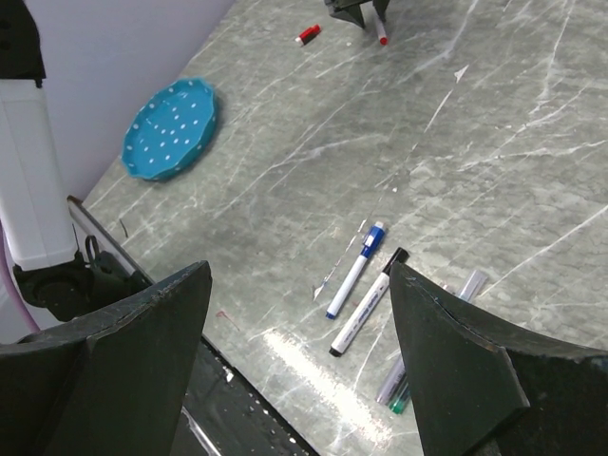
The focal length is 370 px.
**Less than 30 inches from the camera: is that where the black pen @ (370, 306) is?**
Yes.

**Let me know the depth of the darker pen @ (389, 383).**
12.7 inches.

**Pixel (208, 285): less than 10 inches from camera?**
Yes.

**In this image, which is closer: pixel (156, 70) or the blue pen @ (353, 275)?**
The blue pen @ (353, 275).

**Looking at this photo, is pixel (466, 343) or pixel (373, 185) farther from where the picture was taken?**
Pixel (373, 185).

